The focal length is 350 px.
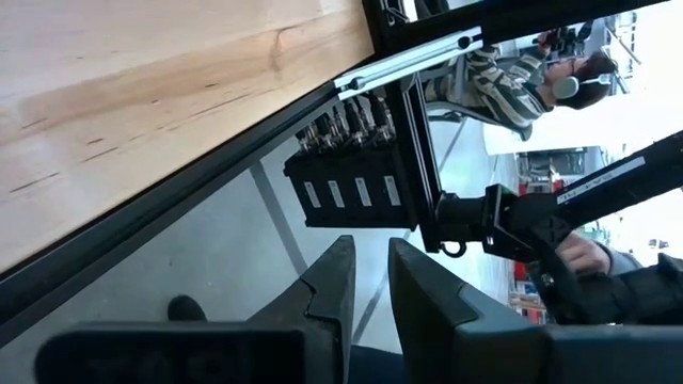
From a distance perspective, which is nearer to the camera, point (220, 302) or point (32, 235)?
point (32, 235)

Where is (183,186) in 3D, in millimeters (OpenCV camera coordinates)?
(-85, -5, 182)

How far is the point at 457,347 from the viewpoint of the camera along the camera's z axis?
5.7 cm

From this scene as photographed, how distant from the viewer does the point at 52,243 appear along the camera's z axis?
0.439 feet

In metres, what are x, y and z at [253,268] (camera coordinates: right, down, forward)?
(-0.354, 0.287, 1.348)

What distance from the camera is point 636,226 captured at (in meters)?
4.81

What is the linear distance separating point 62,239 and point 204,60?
4.62 inches

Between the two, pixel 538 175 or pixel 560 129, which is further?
pixel 538 175

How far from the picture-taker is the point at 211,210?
1.20 metres

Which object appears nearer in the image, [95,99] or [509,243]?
[95,99]

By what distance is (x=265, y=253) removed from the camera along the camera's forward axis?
4.617 feet

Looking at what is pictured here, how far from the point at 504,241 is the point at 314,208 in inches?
10.59

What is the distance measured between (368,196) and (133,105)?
344 millimetres

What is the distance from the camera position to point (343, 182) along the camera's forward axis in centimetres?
48.4

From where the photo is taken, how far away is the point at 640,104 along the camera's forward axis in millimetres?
4295

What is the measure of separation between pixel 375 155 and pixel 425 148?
0.08 meters

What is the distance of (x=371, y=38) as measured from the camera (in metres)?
0.39
